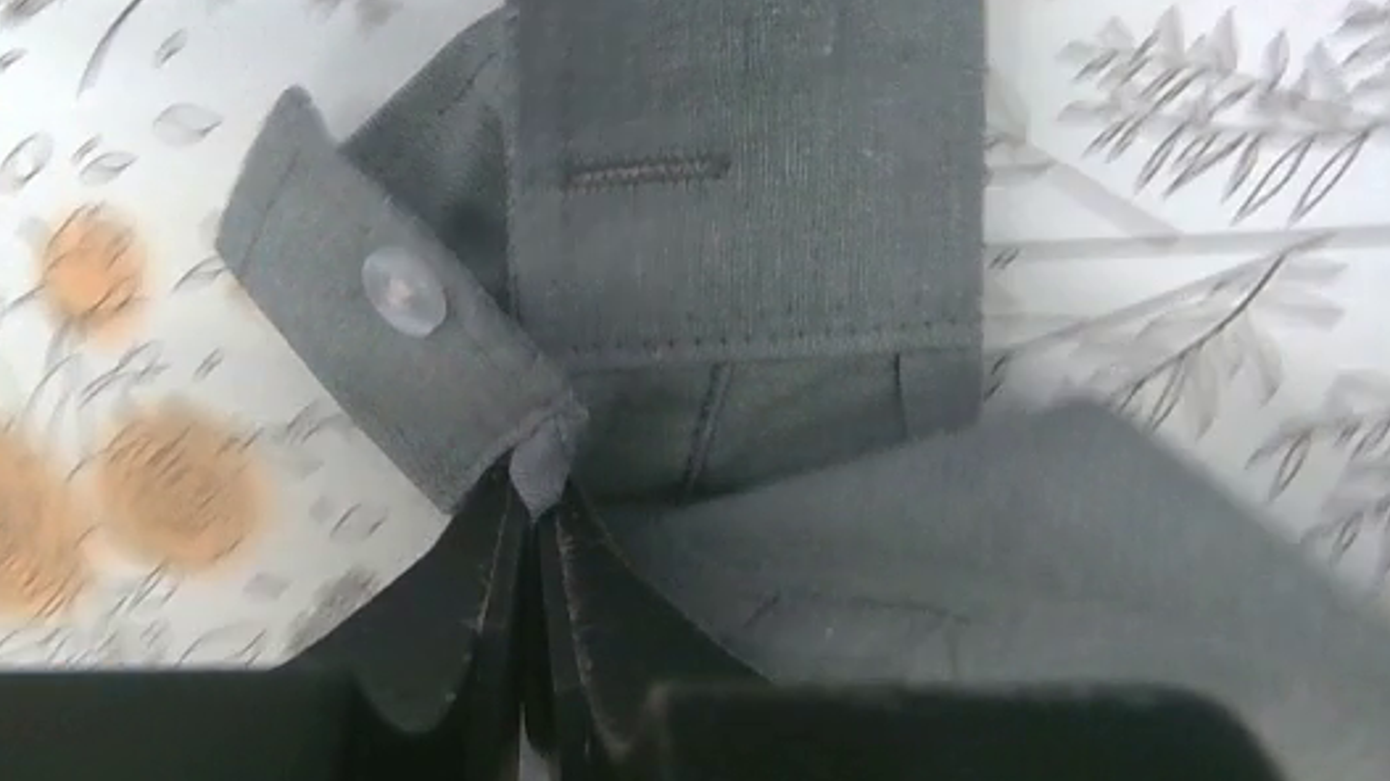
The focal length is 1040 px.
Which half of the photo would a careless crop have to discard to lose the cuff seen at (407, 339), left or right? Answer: left
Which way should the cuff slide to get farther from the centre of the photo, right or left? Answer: left
